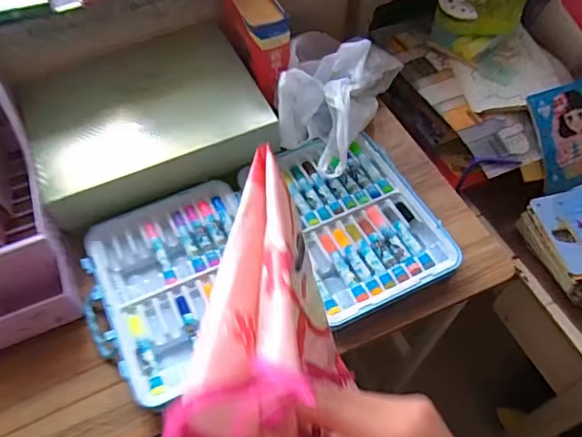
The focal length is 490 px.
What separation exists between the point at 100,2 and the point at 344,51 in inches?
12.59

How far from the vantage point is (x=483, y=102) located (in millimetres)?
768

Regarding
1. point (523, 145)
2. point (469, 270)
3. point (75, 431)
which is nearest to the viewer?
point (75, 431)

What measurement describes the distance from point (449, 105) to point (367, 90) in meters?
0.131

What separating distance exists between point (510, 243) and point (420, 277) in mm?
271

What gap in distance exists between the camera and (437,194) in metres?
0.664

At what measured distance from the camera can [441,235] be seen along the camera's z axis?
593 mm

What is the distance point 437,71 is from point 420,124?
86 mm

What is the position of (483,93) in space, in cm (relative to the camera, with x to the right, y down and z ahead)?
(28.9, -18.7, 77.6)

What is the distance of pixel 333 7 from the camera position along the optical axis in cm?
81.4

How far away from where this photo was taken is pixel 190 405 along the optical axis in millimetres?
219

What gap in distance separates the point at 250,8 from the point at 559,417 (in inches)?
36.28

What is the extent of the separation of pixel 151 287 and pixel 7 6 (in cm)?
38.7

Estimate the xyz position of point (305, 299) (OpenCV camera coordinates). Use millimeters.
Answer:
(11, 62, 376)

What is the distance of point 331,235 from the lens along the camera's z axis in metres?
0.592

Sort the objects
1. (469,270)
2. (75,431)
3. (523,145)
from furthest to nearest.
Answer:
(523,145), (469,270), (75,431)

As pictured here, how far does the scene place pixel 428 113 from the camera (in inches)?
31.99

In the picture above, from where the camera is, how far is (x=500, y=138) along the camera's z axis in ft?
2.438

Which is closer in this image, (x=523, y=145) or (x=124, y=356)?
(x=124, y=356)

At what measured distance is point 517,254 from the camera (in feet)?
2.462

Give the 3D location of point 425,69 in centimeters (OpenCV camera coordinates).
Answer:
(21.3, -23.8, 81.8)

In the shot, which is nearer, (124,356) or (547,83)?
(124,356)
